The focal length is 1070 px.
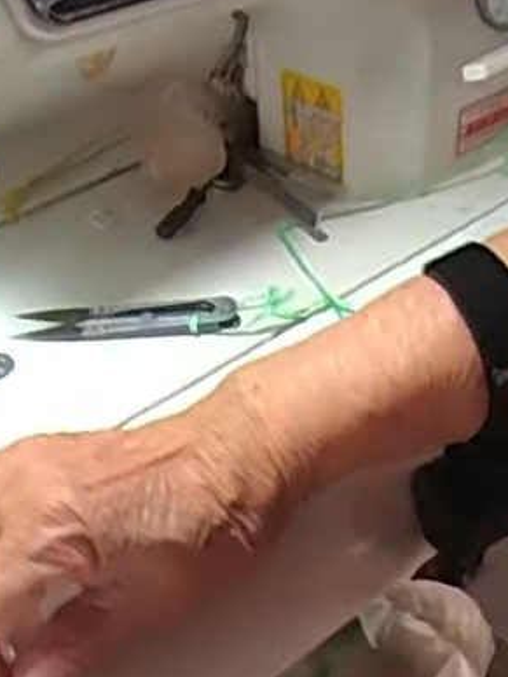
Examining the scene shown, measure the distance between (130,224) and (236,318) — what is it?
9.3 centimetres

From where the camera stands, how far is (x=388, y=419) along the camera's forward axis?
13.66 inches

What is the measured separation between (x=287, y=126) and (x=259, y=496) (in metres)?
0.259

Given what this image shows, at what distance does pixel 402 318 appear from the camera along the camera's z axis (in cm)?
35.4

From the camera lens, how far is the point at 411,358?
13.56 inches

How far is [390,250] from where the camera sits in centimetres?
50.7

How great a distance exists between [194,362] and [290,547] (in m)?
0.099

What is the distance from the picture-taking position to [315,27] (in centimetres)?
46.5

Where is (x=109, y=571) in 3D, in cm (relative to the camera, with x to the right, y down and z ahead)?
(-4.3, 6.8, 31.3)

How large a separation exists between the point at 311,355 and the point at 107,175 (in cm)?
23.3

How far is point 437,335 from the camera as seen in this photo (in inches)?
13.60

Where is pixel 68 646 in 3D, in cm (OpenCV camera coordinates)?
(-5.4, 9.0, 31.1)

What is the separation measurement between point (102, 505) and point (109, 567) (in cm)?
1.9

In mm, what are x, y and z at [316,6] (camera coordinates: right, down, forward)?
(26, -140, 452)

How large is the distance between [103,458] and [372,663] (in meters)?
0.272

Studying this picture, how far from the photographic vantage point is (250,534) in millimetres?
335

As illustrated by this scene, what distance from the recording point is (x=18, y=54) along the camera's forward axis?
14.59 inches

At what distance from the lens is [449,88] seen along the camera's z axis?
0.518 metres
